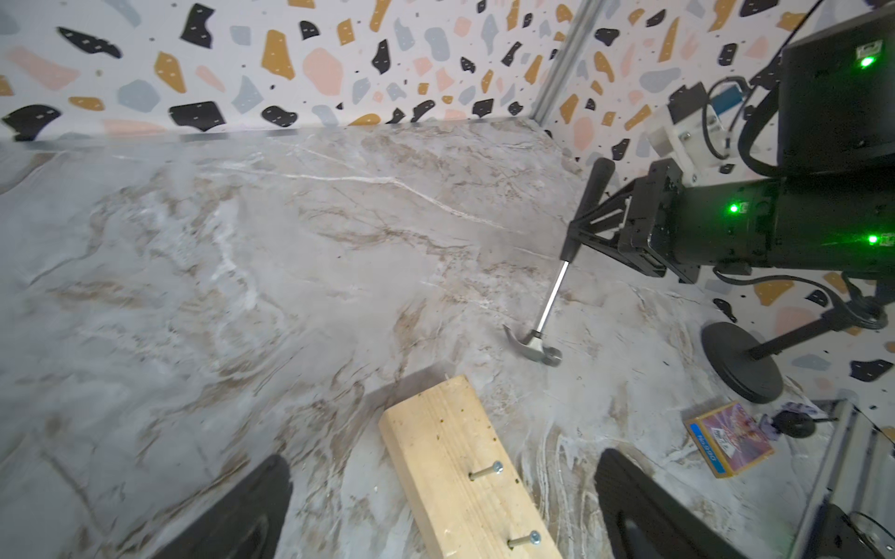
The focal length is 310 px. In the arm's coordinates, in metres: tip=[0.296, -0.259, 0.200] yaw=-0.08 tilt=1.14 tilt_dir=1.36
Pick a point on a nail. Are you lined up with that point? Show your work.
Nail: pixel (495, 468)
Spot straight below the gripper: (371, 516)
Gap right in the image ≈ 0.086 m
Gap up in the image ≈ 0.027 m
Image right, in the arm's axes = (cos(yaw), sin(yaw)) = (cos(-0.08), sin(-0.08)) = (0.997, -0.080)
Image up, in the arm's axes = (-sin(yaw), cos(yaw)) = (0.080, 0.997)
Move = gap right · image right + gap up · image up = 0.086 · (0.997, -0.080) + 0.027 · (0.080, 0.997) = (0.088, 0.020) m
New position = tip + move = (0.296, -0.259) + (0.088, 0.020) = (0.384, -0.239) m
Length of the move = √(0.088² + 0.020²) = 0.090 m
Lined up (within 0.02 m)? 0.090 ≥ 0.02, so no
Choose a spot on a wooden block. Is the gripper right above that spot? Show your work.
Wooden block: pixel (439, 435)
Spot straight below the gripper: (371, 516)
Gap right in the image ≈ 0.043 m
Gap up in the image ≈ 0.049 m
Image right, in the arm's axes = (cos(yaw), sin(yaw)) = (cos(-0.08), sin(-0.08)) = (0.997, -0.080)
Image up, in the arm's axes = (-sin(yaw), cos(yaw)) = (0.080, 0.997)
Move = gap right · image right + gap up · image up = 0.043 · (0.997, -0.080) + 0.049 · (0.080, 0.997) = (0.047, 0.045) m
New position = tip + move = (0.296, -0.259) + (0.047, 0.045) = (0.343, -0.214) m
Length of the move = √(0.047² + 0.045²) = 0.065 m
Lined up (within 0.02 m)? 0.065 ≥ 0.02, so no
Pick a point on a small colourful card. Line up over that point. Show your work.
Small colourful card: pixel (732, 441)
Spot straight below the gripper: (371, 516)
Gap right in the image ≈ 0.396 m
Gap up in the image ≈ 0.072 m
Image right, in the arm's axes = (cos(yaw), sin(yaw)) = (cos(-0.08), sin(-0.08)) = (0.997, -0.080)
Image up, in the arm's axes = (-sin(yaw), cos(yaw)) = (0.080, 0.997)
Move = gap right · image right + gap up · image up = 0.396 · (0.997, -0.080) + 0.072 · (0.080, 0.997) = (0.401, 0.040) m
New position = tip + move = (0.296, -0.259) + (0.401, 0.040) = (0.697, -0.219) m
Length of the move = √(0.401² + 0.040²) = 0.403 m
Already lined up (within 0.02 m)? 0.403 ≥ 0.02, so no
